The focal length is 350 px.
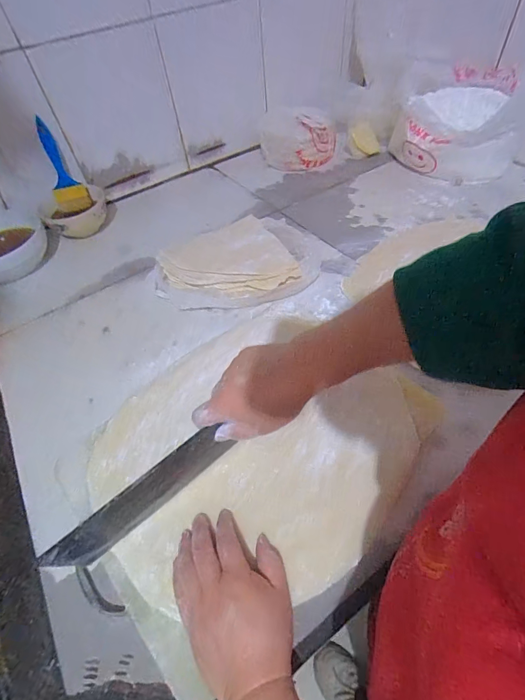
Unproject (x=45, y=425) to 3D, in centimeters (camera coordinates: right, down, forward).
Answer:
(-29.5, 10.2, 48.1)

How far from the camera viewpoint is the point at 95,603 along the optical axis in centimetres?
34.1

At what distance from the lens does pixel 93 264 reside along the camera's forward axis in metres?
0.736

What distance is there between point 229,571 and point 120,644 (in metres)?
0.127

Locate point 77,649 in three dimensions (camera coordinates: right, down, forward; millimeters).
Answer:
(-169, 273, 323)

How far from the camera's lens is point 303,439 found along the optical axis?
41.1 cm

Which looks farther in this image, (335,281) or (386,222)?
(386,222)

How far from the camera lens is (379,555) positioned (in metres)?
0.344

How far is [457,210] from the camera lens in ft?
2.322

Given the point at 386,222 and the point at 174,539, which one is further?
the point at 386,222

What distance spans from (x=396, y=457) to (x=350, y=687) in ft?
2.659

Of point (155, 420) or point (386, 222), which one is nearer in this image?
point (155, 420)

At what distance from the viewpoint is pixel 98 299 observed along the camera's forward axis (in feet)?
2.096

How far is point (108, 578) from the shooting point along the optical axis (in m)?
0.349

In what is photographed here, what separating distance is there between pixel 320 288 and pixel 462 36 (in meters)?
0.711

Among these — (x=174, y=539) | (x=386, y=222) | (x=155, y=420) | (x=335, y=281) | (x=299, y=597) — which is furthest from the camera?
(x=386, y=222)

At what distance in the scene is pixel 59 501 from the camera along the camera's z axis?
1.298 ft

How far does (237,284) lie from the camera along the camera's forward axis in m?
0.573

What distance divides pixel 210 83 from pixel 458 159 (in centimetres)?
65.4

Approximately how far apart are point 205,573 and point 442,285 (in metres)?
0.308

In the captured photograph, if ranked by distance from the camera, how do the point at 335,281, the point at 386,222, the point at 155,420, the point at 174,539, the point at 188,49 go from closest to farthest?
the point at 174,539
the point at 155,420
the point at 335,281
the point at 386,222
the point at 188,49

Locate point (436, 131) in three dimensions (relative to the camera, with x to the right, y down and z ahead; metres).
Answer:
(0.349, -0.437, 0.709)

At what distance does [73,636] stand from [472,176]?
97.7cm
